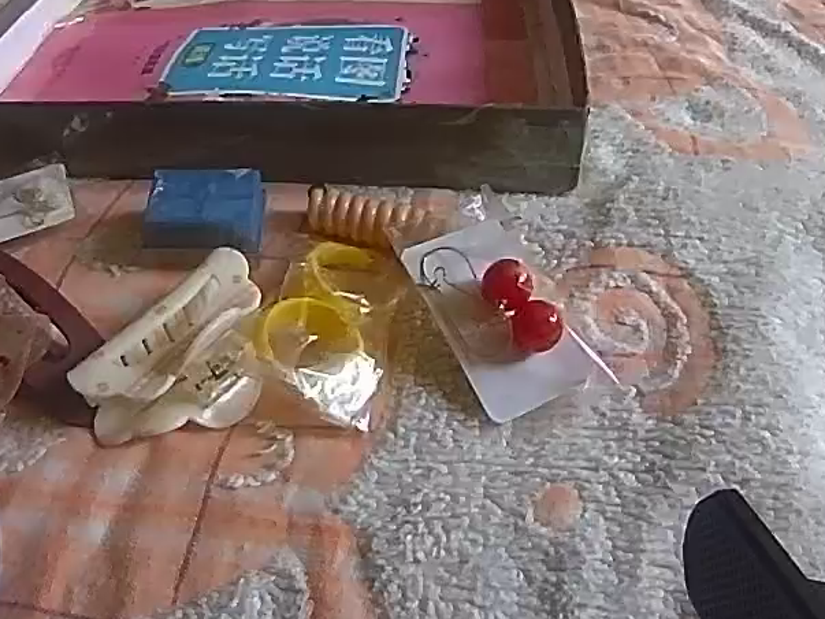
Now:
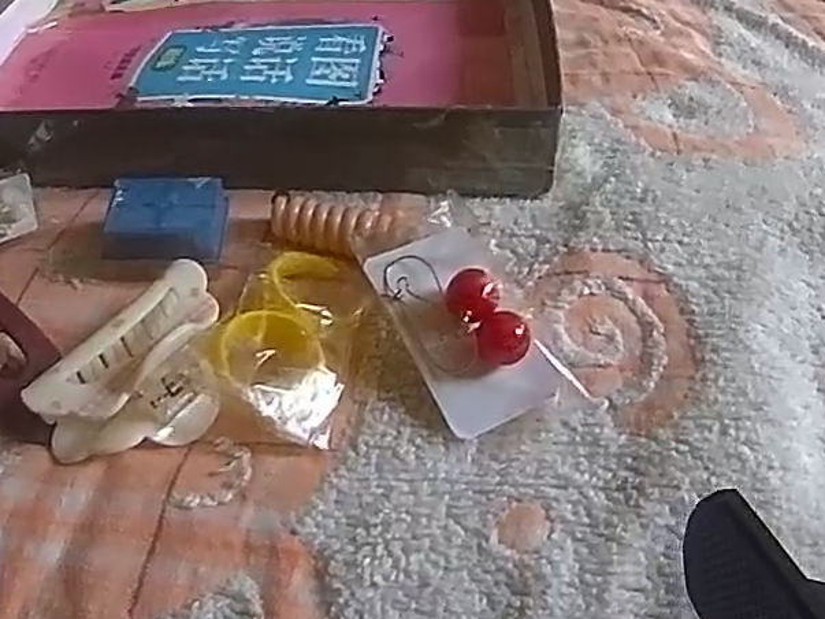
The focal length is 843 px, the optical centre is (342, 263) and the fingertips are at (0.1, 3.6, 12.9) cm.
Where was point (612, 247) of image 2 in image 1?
[636, 242]
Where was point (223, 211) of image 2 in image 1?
[261, 202]
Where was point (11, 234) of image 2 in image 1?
[49, 223]
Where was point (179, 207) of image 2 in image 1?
[218, 198]
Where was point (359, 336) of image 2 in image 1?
[394, 324]
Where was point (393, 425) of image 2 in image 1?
[430, 409]
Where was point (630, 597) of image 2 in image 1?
[659, 573]
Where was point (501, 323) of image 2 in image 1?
[535, 311]
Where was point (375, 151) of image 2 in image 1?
[404, 147]
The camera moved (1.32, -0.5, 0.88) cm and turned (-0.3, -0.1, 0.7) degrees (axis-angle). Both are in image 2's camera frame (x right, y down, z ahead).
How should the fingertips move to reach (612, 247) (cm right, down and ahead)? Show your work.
Same point in image 1: (636, 242)
Lens distortion: too large to triangulate
Depth ~ 29.6 cm
Right of the camera ~ 9.8 cm
Down from the camera ~ -0.6 cm
From the fingertips = (right, down, depth) - fingertips = (9.8, -0.6, 29.6) - (0.1, 3.6, 12.9) = (9.7, -4.2, 16.7) cm
Between the fingers? no
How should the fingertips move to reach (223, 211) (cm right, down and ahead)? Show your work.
Same point in image 1: (261, 202)
Lens distortion: small
Without the rotation = (261, 202) rotated by (0.3, 0.1, -0.7) degrees = (262, 199)
Disparity in x = 262 - 223 = 39 px
Pixels from centre = 262 - 342 = -80 px
Depth = (focal length * move right - pixels from centre * move ahead) / disparity = (843 * 1.32 - (-80) * 0.88) / 39 = (1112.76 - (-70.4)) / 39 = 1183.16 / 39 = 30.3 cm
Right of the camera = (x - centre x) * depth / focal length = (223 - 342) * 30.3 / 843 = -4.3 cm
Down from the camera = (y - centre y) * depth / focal length = (211 - 263) * 30.3 / 843 = -1.9 cm
From the fingertips = (right, down, depth) - fingertips = (-4.3, -1.9, 30.3) - (0.1, 3.6, 12.9) = (-4.4, -5.5, 17.4) cm
Between the fingers? no
